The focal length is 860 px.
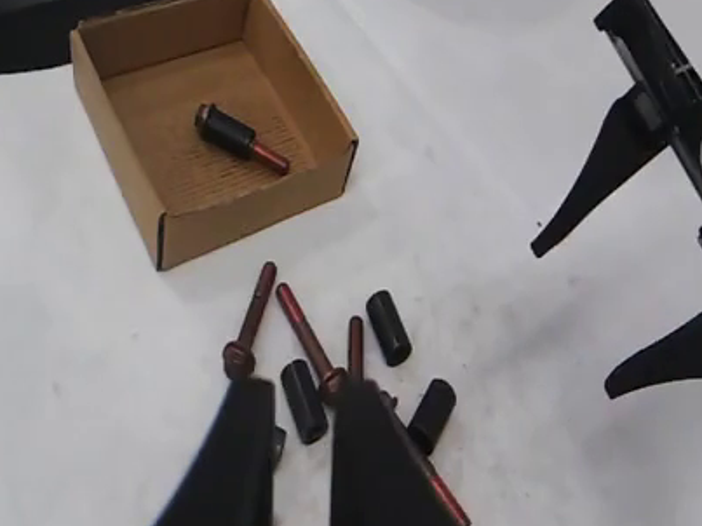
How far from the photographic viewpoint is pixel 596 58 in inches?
26.13

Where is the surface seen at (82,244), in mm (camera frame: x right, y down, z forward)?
(-148, -10, 469)

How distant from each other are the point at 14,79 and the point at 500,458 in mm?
372

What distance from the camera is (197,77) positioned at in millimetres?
552

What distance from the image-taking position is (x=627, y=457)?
0.454m

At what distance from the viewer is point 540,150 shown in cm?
58.8

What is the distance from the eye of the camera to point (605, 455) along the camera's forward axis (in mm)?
452

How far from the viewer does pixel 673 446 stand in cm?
46.3

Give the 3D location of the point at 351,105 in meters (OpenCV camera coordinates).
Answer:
(0.000, -0.108, 0.585)

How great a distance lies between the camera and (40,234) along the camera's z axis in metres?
0.468

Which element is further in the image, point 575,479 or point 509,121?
point 509,121

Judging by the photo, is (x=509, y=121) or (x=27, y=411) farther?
(x=509, y=121)

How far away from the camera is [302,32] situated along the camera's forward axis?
0.619 m

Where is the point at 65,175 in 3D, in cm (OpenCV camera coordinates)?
(-16.9, -5.2, 49.7)

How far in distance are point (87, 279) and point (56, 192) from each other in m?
0.066

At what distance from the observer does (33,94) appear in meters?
0.531

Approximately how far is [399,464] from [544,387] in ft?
1.271

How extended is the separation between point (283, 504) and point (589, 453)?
0.158m

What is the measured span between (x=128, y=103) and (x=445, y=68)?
0.233 meters

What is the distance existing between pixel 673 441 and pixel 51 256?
0.339 m
